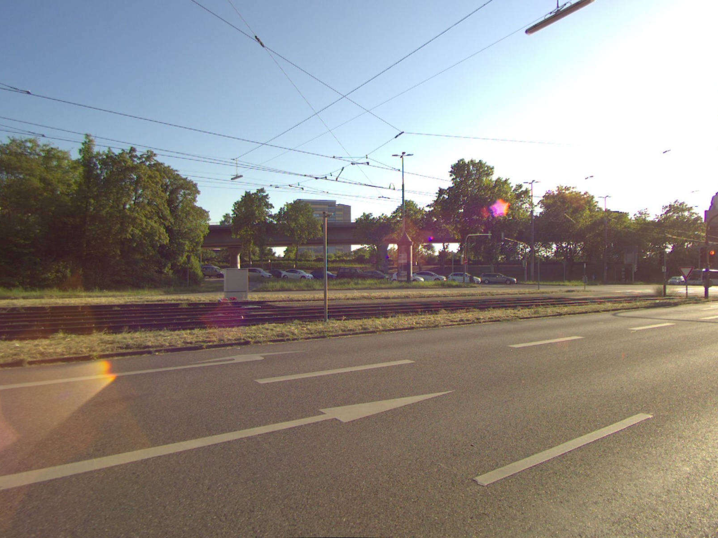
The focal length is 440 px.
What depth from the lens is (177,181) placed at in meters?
40.6

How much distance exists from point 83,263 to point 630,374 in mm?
36932

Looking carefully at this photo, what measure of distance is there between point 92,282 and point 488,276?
4674 centimetres

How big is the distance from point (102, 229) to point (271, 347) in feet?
111

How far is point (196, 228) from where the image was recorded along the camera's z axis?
41881mm

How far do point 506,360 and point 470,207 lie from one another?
5812 cm

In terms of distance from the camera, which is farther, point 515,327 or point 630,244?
point 630,244

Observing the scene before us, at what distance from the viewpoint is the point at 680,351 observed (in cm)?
867

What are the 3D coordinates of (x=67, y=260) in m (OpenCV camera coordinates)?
(-21.36, -0.63, 31.47)

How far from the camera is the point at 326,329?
10890 millimetres

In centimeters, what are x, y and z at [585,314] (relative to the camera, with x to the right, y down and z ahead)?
(811, 156, 1620)

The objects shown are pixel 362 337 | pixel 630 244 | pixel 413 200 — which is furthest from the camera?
pixel 630 244

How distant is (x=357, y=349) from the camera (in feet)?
27.7

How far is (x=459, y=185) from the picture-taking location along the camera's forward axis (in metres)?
66.4

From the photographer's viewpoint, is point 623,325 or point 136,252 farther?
point 136,252

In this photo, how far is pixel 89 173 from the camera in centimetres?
3502

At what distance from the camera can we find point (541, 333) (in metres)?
11.1

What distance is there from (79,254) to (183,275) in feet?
32.2

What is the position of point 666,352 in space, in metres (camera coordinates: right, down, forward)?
(5.79, 1.51, 8.58)

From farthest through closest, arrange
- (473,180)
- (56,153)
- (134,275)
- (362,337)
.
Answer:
1. (473,180)
2. (56,153)
3. (134,275)
4. (362,337)

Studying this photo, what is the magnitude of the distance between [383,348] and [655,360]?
4760 mm

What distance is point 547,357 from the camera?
7904 mm

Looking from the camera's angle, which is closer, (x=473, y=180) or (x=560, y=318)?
(x=560, y=318)
